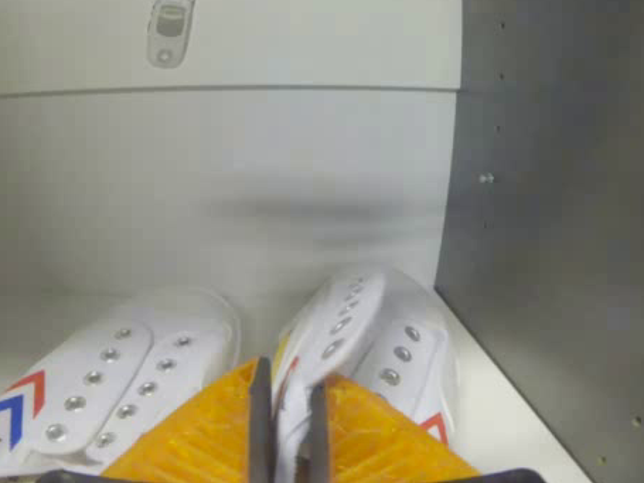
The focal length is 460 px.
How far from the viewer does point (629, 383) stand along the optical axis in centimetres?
12.9

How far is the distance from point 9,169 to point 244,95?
0.16 meters

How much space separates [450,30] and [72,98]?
0.745 feet

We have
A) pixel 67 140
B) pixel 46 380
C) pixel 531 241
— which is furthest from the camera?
pixel 67 140

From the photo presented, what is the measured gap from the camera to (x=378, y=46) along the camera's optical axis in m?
0.24

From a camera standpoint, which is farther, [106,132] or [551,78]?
[106,132]

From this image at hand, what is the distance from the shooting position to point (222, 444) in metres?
0.10

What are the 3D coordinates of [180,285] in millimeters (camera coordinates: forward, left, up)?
(290, 91, -34)

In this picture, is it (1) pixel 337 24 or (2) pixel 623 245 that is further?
(1) pixel 337 24

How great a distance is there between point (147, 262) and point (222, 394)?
17.6 cm

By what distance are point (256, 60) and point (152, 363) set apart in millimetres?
185

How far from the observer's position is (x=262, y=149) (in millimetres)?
256

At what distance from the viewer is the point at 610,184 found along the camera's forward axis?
0.14m

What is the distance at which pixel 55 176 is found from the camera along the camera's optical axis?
0.25 metres

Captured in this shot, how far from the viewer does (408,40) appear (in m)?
0.24

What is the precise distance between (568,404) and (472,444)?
0.147ft

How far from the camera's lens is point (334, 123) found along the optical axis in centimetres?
25.5

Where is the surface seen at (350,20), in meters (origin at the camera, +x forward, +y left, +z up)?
(0.232, -0.017, 0.140)

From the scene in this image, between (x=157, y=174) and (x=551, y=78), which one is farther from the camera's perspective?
(x=157, y=174)

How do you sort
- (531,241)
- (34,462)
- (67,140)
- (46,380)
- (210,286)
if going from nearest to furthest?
(34,462)
(46,380)
(531,241)
(67,140)
(210,286)

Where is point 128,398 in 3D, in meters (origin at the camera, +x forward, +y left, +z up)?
(0.158, 0.072, -0.071)

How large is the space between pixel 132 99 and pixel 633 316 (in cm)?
26.5

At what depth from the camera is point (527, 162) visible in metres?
0.20
